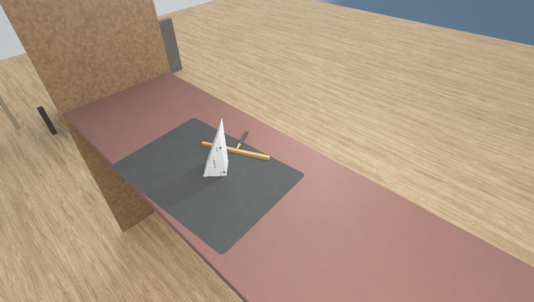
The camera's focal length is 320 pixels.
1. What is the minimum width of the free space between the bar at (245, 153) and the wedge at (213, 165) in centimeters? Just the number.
4.9
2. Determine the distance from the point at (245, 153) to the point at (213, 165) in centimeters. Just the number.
14.5
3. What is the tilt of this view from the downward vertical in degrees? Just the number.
50
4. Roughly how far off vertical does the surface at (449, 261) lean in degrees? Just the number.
90
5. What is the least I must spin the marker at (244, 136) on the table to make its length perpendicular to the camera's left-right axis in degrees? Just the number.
18
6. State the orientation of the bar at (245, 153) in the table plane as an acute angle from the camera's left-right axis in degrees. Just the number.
20
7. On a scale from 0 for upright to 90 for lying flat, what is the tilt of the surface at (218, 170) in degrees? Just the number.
0
